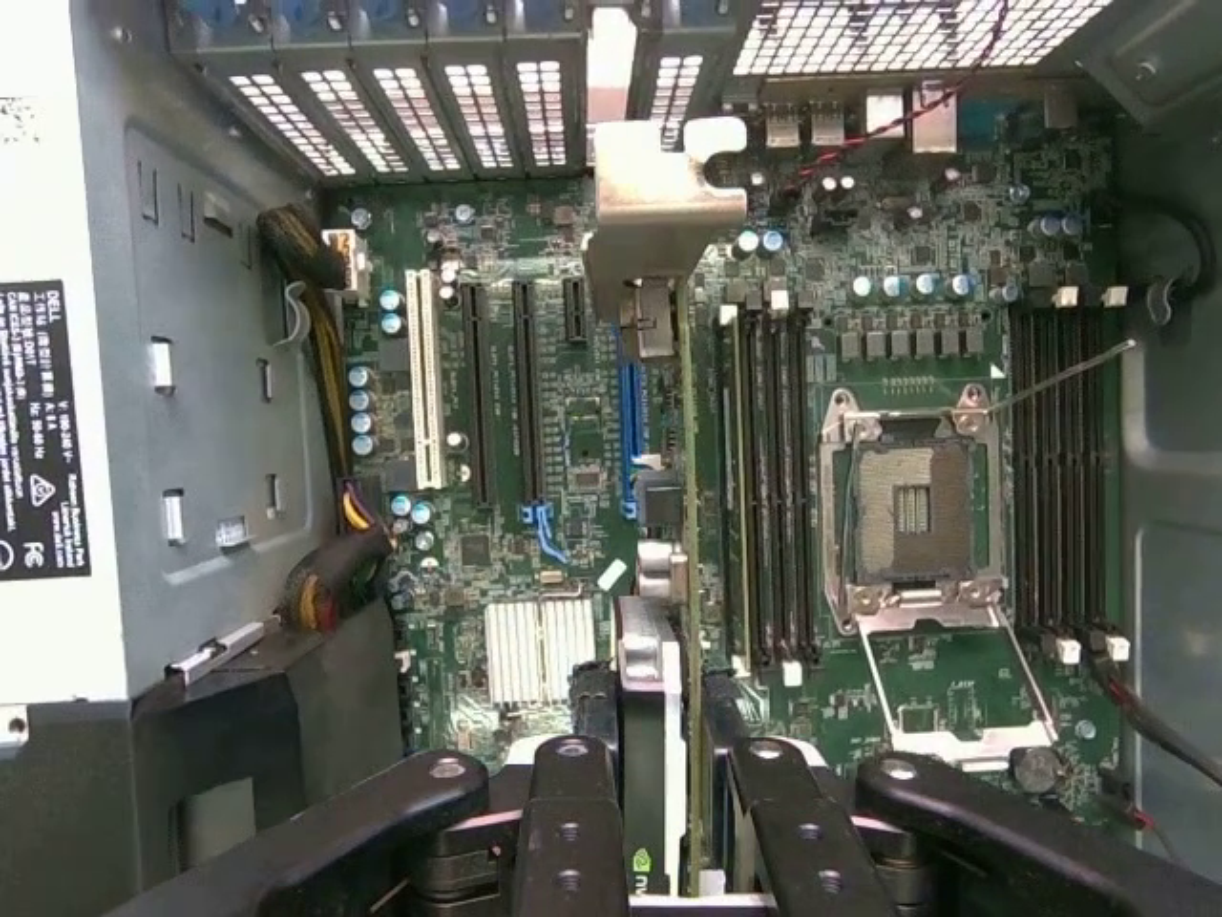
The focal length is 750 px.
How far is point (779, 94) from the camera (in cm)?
28.1
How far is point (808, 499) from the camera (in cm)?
31.0
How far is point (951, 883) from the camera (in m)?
0.093
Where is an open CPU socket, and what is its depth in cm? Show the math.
Pixel: (915, 507)
Edge pixels: (825, 596), (1004, 563)
Apparent span = sqrt((1004 - 825)**2 + (596 - 563)**2) = 182 px
Actual span ~ 7.7 cm
Depth = focal length * actual span / apparent span = 750 * 7.7 / 182 = 31.7 cm
